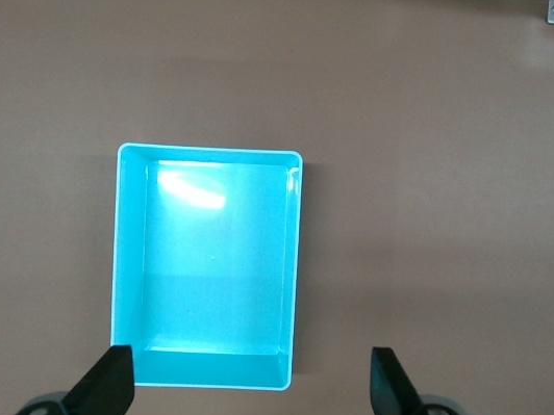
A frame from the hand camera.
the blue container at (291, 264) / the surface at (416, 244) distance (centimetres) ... 21.5
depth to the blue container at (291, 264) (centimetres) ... 57.6
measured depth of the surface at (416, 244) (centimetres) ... 64.5
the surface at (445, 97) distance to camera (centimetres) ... 64.5
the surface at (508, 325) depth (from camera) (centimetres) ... 65.2
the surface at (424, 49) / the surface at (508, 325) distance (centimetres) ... 46.8
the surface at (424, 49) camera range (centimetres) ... 64.3
